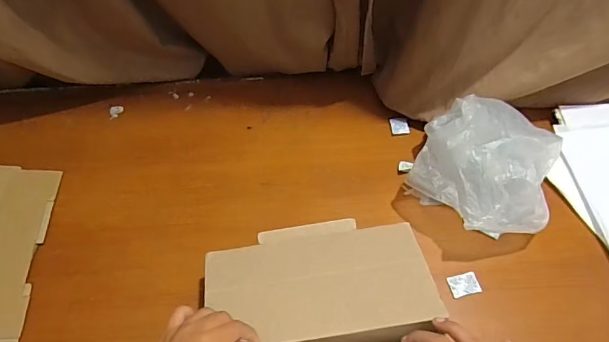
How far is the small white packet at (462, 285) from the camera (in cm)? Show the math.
Endpoints: (449, 289), (478, 281)
Real span ≈ 4.1 cm
Span in pixels = √((478 − 449)² + (289 − 281)²) = 30 px
Focal length ≈ 420 px
Depth = focal length × real span / span in pixels = 420 × 4.1 / 30 = 57.4 cm
